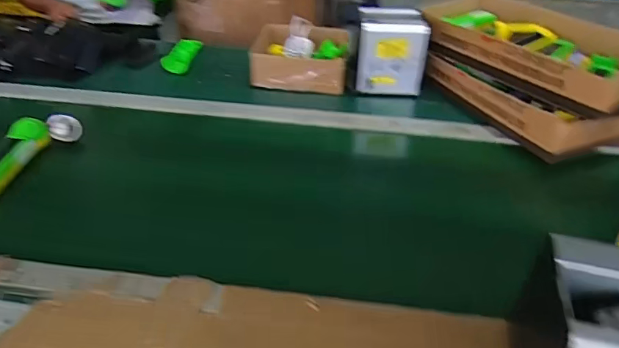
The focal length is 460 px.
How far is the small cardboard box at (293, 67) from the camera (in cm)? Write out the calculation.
Opposite edges: (248, 59), (346, 59)
Real span ≈ 21.2 cm
Apparent span = 346 - 248 = 98 px
Depth = focal length * real span / apparent span = 460 * 21.2 / 98 = 99.5 cm
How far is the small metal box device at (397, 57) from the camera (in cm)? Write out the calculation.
Opposite edges: (392, 7), (392, 95)
Real span ≈ 17.9 cm
Apparent span = 95 - 7 = 88 px
Depth = focal length * real span / apparent span = 460 * 17.9 / 88 = 93.6 cm
